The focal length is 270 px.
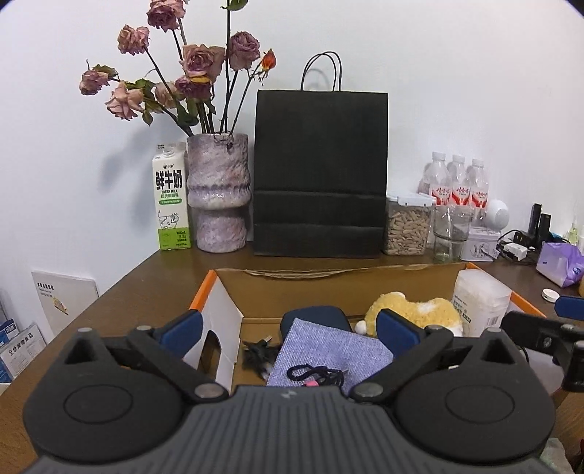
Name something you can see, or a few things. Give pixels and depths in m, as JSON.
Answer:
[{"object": "milk carton", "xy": [170, 198], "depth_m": 0.546}, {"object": "purple vase", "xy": [219, 193], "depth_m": 0.512}, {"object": "black paper bag", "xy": [320, 175], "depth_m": 0.506}]

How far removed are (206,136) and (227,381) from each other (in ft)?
1.416

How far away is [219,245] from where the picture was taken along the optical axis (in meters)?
0.557

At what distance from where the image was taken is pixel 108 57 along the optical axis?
522 mm

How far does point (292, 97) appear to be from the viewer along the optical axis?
47.2 centimetres

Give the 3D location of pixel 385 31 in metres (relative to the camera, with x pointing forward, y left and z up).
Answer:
(0.487, -0.234, 0.523)

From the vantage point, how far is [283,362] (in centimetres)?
21.8

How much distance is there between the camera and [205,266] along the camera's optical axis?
495 mm

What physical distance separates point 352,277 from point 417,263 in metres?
0.273

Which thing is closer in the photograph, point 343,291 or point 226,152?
point 343,291

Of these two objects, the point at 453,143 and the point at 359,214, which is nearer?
the point at 359,214

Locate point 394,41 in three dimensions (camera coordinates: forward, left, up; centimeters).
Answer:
(49.4, -25.6, 49.7)

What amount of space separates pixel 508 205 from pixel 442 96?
37.1 centimetres

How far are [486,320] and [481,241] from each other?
0.383 meters

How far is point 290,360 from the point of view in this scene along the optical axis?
0.218m

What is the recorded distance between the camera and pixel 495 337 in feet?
0.250

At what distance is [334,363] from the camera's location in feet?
0.686
